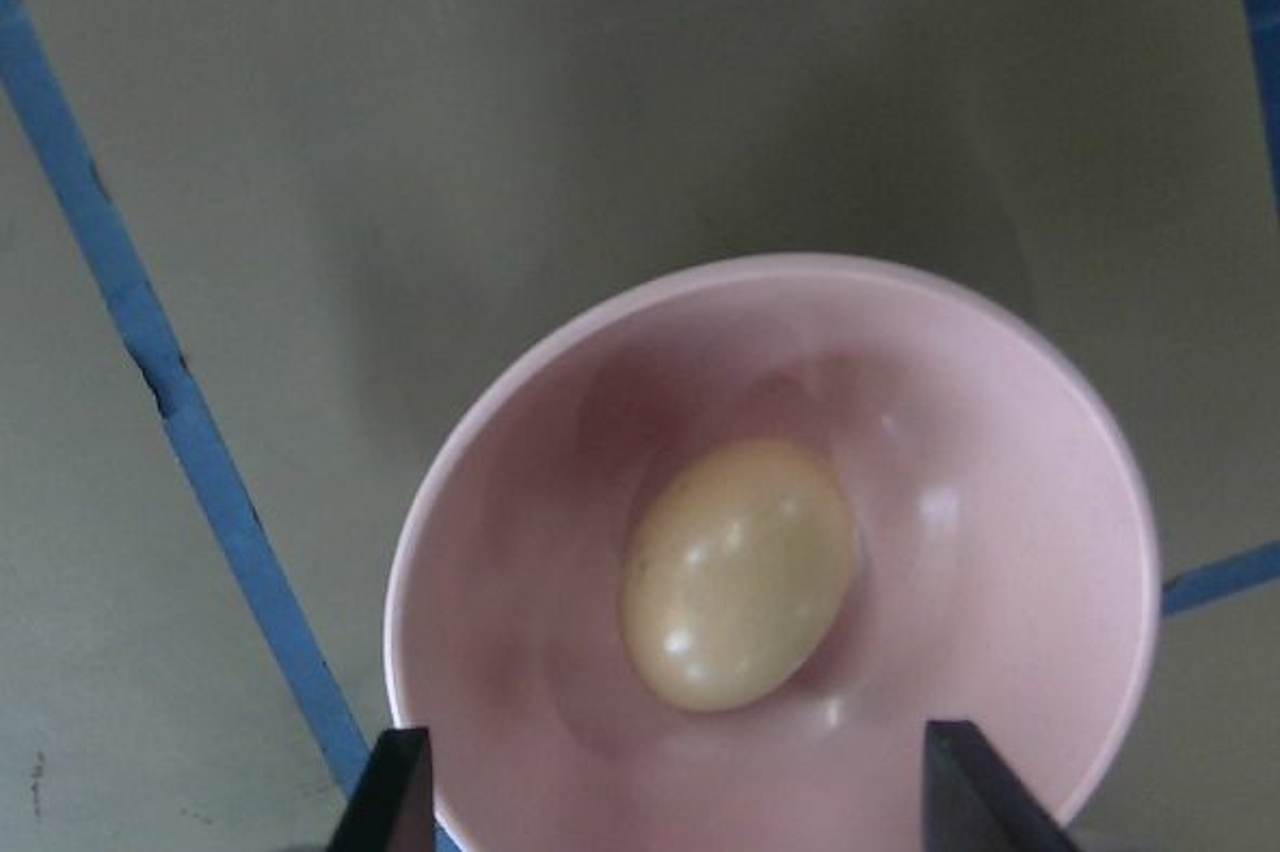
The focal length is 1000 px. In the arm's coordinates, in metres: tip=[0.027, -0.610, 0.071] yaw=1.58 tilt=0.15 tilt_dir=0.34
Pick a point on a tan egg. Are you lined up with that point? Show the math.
Tan egg: pixel (744, 552)
Where the gripper would land: (645, 639)
Gap right in the image ≈ 0.020 m
Gap up in the image ≈ 0.019 m
Image right, in the arm's axes = (cos(yaw), sin(yaw)) = (cos(1.58), sin(1.58)) = (-0.009, 1.000)
Image up, in the arm's axes = (-sin(yaw), cos(yaw)) = (-1.000, -0.009)
Move = gap right × image right + gap up × image up = 0.020 × (-0.009, 1.000) + 0.019 × (-1.000, -0.009) = (-0.019, 0.020) m
Target = tip + move = (0.027, -0.610) + (-0.019, 0.020) = (0.008, -0.590) m
Length of the move = √((-0.019)² + 0.020²) = 0.028 m
Lined up (within 0.02 m)? 0.028 ≥ 0.02, so no
